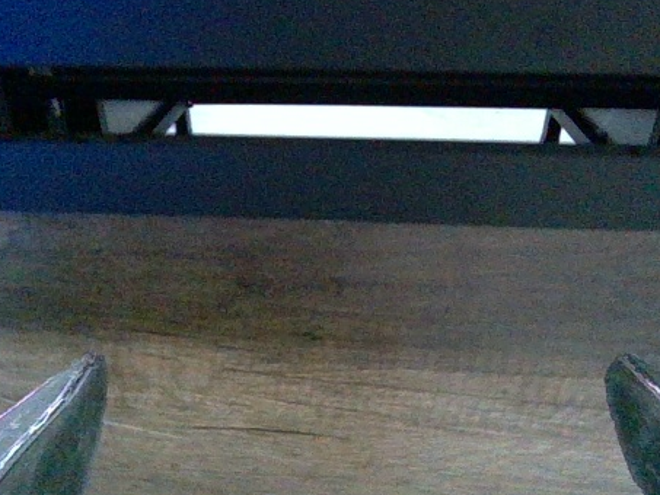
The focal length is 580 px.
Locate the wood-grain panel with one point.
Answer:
(319,310)

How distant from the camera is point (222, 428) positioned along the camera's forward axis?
28.5 centimetres

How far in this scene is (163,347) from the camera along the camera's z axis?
258 millimetres

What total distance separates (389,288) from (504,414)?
3.39 inches

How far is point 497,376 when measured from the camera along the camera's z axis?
0.253 meters

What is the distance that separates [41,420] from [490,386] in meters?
0.213

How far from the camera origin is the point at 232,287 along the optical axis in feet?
0.786

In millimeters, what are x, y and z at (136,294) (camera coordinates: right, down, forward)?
(-83, 20, 244)

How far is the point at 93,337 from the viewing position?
25.7 centimetres

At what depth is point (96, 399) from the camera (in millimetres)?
94

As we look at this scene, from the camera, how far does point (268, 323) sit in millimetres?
248

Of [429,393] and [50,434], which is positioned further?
[429,393]

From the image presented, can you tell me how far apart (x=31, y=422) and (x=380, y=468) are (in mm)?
243

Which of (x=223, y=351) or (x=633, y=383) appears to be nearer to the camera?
(x=633, y=383)

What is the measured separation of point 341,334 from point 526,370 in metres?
0.080

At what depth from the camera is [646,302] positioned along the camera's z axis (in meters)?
0.224

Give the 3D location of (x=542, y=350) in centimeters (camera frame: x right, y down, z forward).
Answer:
(8.7, 4.2, 24.3)
